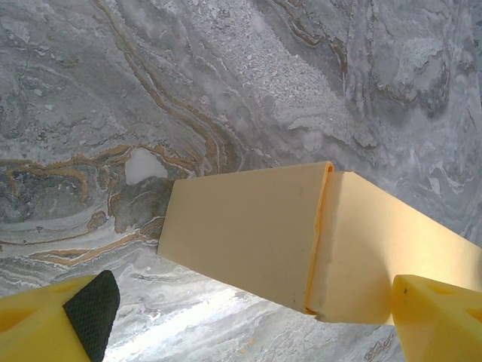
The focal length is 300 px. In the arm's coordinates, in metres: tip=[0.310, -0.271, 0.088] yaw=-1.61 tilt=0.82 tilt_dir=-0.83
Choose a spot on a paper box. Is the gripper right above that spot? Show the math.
Paper box: at (301, 234)
Where the gripper would land: (248, 292)
Offset right in the image ≈ 0.003 m
Offset up in the image ≈ 0.019 m
Image right, in the arm's axes = (cos(yaw), sin(yaw)) = (cos(-1.61), sin(-1.61)) = (-0.039, -0.999)
Image up, in the arm's axes = (-sin(yaw), cos(yaw)) = (0.999, -0.039)
Move = offset right × image right + offset up × image up = 0.003 × (-0.039, -0.999) + 0.019 × (0.999, -0.039) = (0.019, -0.004) m
New position = tip + move = (0.310, -0.271) + (0.019, -0.004) = (0.329, -0.275) m
Distance to move = √(0.019² + (-0.004)²) = 0.019 m
Lined up (within 0.02 m)? 0.019 < 0.02, so yes
